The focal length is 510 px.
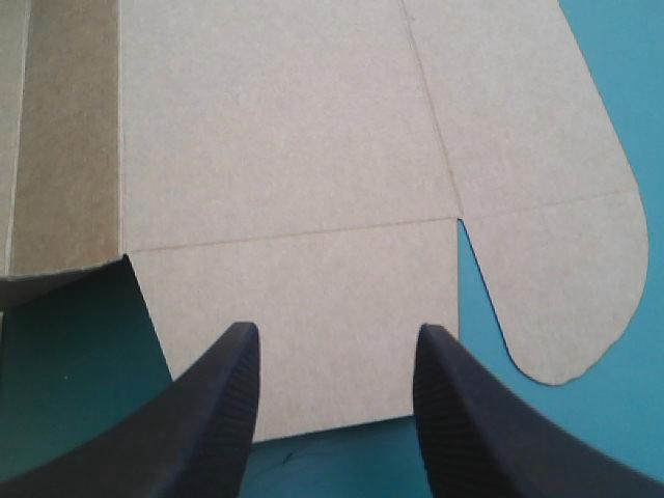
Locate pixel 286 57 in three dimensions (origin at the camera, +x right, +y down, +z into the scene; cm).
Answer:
(-2.9, -11.2, 34.3)

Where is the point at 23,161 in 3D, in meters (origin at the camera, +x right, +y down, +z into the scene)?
(-0.191, -0.040, 0.322)

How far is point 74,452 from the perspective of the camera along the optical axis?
6.8cm

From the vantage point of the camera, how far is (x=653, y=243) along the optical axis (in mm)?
276

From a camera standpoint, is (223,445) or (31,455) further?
(31,455)

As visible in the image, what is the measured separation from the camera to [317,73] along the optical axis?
33.6cm

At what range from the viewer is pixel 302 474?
250mm

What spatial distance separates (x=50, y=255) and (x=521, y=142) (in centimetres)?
27.8

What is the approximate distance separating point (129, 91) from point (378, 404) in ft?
0.772

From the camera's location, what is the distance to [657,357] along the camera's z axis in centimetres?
25.5

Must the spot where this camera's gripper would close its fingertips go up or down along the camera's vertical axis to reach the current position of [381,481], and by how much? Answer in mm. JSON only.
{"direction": "down", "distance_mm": 90}

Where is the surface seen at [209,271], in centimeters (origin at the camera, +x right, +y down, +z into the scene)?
(-6.3, 2.4, 26.4)

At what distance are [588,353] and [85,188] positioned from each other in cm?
28.4

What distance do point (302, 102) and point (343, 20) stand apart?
7.4 cm

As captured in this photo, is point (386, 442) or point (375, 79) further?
point (375, 79)

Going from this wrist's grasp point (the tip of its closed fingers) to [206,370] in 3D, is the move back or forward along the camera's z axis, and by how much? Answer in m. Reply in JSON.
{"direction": "back", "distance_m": 0.029}

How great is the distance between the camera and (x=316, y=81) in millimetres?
333

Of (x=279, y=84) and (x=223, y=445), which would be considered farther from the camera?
(x=279, y=84)

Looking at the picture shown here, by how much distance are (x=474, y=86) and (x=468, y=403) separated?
0.899 feet

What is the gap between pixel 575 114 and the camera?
31.0 cm

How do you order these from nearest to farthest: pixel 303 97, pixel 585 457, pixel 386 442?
pixel 585 457 < pixel 386 442 < pixel 303 97

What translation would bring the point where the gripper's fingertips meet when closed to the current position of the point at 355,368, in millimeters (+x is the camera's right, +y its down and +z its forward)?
(10, 37, 123)

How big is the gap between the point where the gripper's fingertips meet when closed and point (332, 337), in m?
0.132

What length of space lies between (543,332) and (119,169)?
245 mm

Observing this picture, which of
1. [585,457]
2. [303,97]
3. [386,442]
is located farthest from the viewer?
[303,97]

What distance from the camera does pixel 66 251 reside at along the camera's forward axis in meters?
0.285

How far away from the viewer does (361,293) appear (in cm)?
26.5
